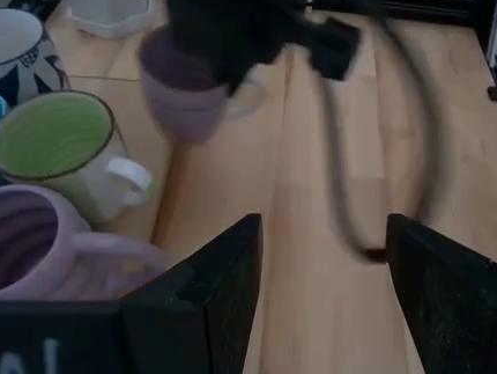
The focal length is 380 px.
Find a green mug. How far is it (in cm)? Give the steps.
Position in the image: (58, 149)
Opposite edges: (30, 101), (105, 221)
Apparent size = sqrt((105 - 30)**2 + (221 - 101)**2) = 142 px
Real size ~ 11.5 cm
Depth = focal length * real size / apparent size = 380 * 11.5 / 142 = 30.8 cm
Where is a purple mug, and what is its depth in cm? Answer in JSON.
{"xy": [14, 248], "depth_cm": 27.5}
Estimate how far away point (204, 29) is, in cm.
22.7
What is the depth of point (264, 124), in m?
0.508
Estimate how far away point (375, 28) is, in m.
0.663
